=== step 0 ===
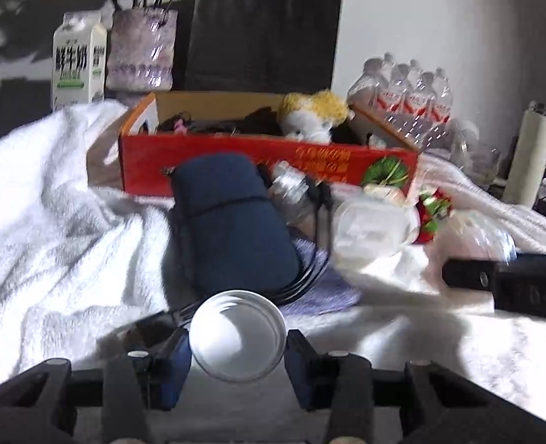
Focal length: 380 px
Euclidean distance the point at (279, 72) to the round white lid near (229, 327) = 0.54 metres.
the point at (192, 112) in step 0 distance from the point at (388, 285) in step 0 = 0.41 metres.
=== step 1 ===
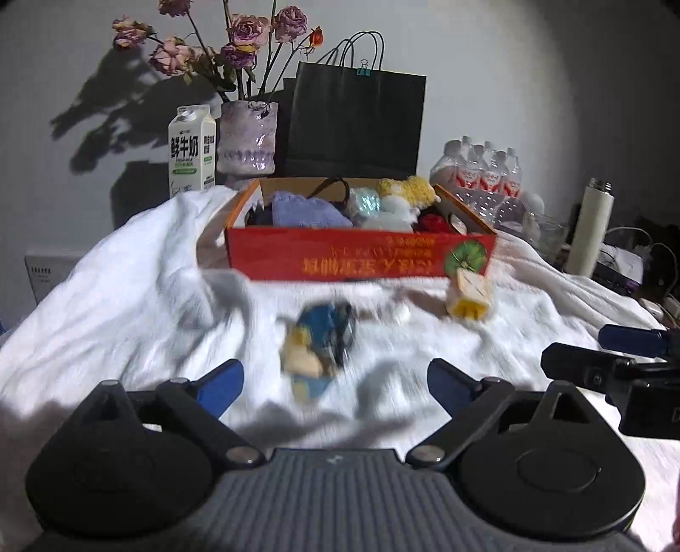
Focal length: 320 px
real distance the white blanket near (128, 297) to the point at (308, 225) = 0.22 metres.
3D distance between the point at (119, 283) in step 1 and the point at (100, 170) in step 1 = 0.60 metres.
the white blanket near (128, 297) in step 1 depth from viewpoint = 0.28 metres.
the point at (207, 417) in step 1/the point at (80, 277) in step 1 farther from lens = The point at (80, 277) in step 1.
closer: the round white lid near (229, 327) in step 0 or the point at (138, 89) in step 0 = The round white lid near (229, 327) in step 0.
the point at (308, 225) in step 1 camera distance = 0.36 metres.
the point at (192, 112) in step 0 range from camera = 0.54 metres.
